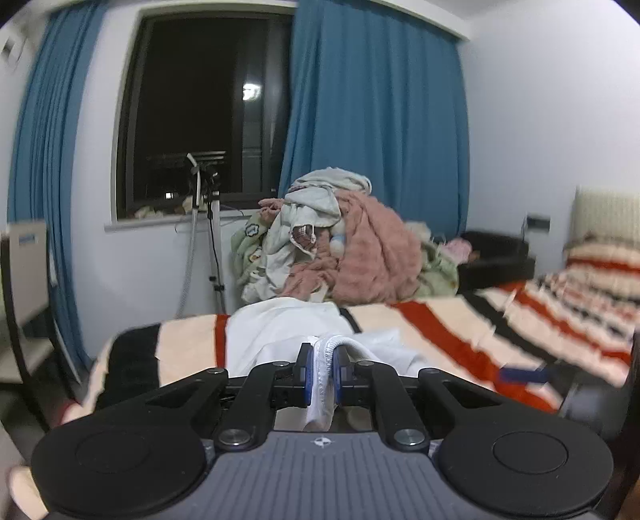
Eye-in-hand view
Q: Please tell me the depth of the point at (244, 124) as seen from the camera.
(a) 26 feet
(b) 15 feet
(c) 5 feet
(d) 9 feet
A: (c)
Q: Determine the distance from the point at (549, 114) to the point at (244, 124).
(a) 13 feet
(b) 6 feet
(c) 26 feet
(d) 3 feet
A: (b)
Q: How far does the point at (455, 265) lie from the point of view of this shot?
(a) 5 feet
(b) 9 feet
A: (a)
Q: How long would a straight line from the point at (455, 265) to the point at (294, 153) be?
(a) 2 feet
(b) 3 feet
A: (b)
Q: Is the point at (183, 221) at less than 4 feet from the camera?
(a) Yes
(b) No
A: (b)
Q: What's the camera's distance to the point at (294, 153)?
(a) 2 feet
(b) 9 feet
(c) 3 feet
(d) 5 feet
A: (d)
Q: which one is more distant the point at (89, 293) or the point at (391, 115)
(a) the point at (89, 293)
(b) the point at (391, 115)
A: (b)
